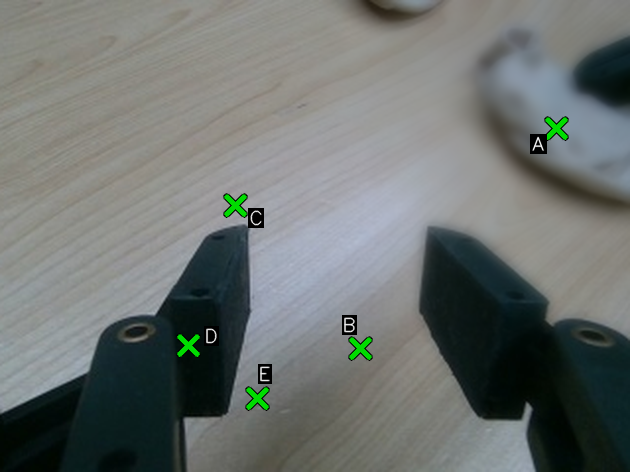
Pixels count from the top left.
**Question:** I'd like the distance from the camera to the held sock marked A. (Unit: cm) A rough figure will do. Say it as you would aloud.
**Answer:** Twenty centimetres

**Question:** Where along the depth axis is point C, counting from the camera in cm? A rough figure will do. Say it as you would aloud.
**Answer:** Eighteen centimetres

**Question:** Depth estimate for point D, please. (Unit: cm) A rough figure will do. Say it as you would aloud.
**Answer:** Seven centimetres

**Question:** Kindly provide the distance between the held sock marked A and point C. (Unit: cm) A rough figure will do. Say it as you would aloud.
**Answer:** Fifteen centimetres

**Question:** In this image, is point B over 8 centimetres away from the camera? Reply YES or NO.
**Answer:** YES

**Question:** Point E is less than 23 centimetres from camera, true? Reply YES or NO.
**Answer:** YES

